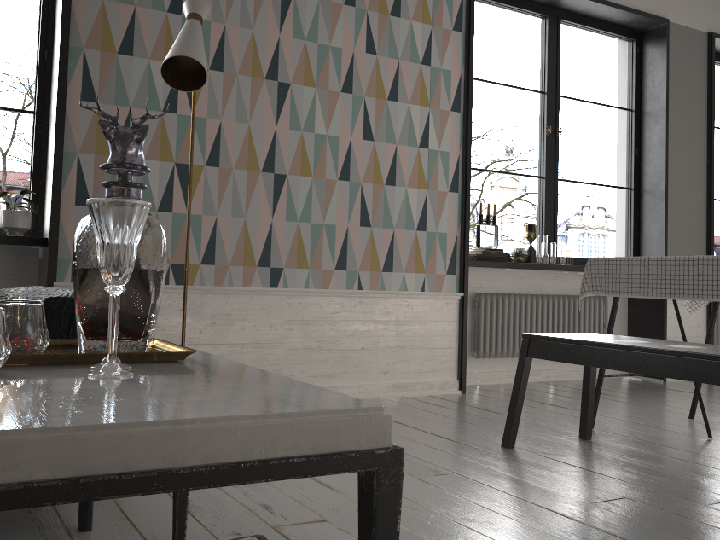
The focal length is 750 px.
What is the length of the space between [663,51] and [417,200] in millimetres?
2456

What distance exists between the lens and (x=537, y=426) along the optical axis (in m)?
3.53

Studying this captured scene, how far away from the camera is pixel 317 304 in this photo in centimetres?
405

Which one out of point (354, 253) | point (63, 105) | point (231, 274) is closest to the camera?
point (63, 105)

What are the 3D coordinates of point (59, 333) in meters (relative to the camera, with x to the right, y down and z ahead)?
(-0.74, 0.16, 1.87)

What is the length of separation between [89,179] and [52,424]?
3033 millimetres

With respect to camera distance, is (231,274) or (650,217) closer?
(231,274)

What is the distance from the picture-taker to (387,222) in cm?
428

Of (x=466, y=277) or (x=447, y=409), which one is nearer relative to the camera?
(x=447, y=409)

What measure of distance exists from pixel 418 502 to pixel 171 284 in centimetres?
189

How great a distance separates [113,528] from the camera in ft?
6.33

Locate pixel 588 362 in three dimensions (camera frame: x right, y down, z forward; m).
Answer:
(0.81, 0.33, 2.71)

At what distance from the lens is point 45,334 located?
110 cm

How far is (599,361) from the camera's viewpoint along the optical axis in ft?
8.75

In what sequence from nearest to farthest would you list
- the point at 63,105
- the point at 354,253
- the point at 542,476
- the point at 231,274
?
the point at 542,476 < the point at 63,105 < the point at 231,274 < the point at 354,253

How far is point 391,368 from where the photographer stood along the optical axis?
4285 millimetres

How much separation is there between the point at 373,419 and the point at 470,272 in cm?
420

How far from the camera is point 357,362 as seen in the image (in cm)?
418

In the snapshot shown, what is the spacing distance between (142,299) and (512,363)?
4.20 meters

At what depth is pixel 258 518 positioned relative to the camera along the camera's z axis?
6.71 ft

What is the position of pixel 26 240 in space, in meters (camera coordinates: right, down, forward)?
(-1.48, -0.13, 3.34)

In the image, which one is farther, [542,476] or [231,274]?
[231,274]

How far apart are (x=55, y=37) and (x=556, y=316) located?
352cm
